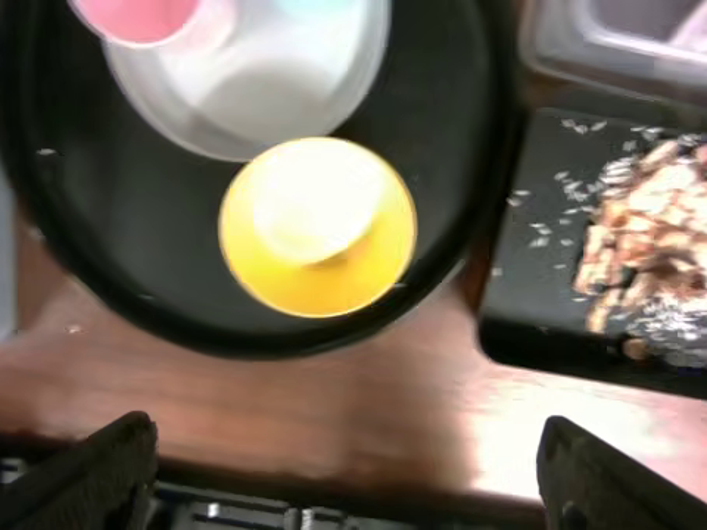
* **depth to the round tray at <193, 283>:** 36.8 centimetres
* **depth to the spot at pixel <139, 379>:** 39.1 centimetres
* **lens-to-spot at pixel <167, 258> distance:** 36.5 centimetres
